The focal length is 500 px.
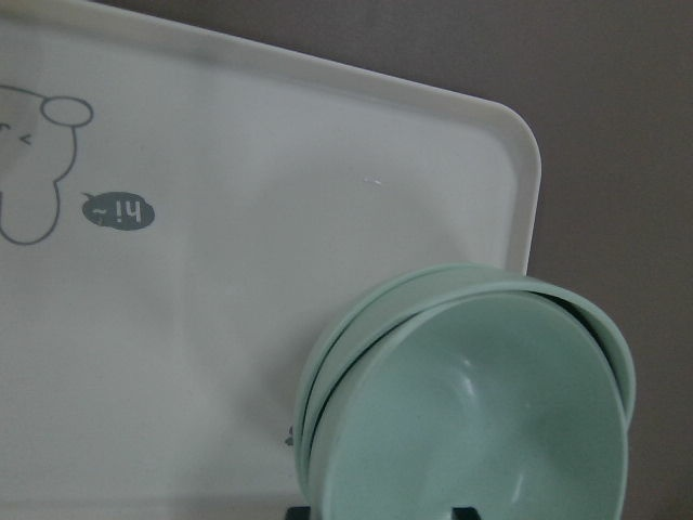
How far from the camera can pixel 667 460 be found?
0.36 meters

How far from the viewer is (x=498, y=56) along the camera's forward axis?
0.29 meters

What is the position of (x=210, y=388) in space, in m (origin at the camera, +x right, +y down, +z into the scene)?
(-0.068, 0.063, 0.251)

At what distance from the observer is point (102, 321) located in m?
0.23

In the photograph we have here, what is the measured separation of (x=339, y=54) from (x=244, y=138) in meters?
0.07

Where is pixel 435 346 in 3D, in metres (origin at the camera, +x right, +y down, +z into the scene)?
(0.041, 0.039, 0.235)

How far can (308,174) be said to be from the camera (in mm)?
260

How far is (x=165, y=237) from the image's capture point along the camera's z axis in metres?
0.24

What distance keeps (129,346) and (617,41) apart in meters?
0.34

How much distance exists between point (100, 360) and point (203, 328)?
0.05 meters

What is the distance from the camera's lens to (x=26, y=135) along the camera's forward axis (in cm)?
21.6

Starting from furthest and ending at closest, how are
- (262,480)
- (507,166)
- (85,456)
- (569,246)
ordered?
(569,246)
(507,166)
(262,480)
(85,456)

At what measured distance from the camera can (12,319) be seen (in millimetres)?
219

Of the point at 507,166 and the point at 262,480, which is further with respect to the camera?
the point at 507,166

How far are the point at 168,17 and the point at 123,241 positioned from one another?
0.348ft

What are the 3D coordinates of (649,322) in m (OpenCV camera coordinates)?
(0.209, 0.041, 0.348)

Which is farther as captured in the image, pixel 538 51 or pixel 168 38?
pixel 538 51

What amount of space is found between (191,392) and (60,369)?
2.33 inches

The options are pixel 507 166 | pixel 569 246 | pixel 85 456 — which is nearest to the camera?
pixel 85 456

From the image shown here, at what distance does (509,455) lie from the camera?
244 mm

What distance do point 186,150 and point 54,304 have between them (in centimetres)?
9.2

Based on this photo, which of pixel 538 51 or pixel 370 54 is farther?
pixel 538 51

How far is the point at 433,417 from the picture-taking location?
24.0cm
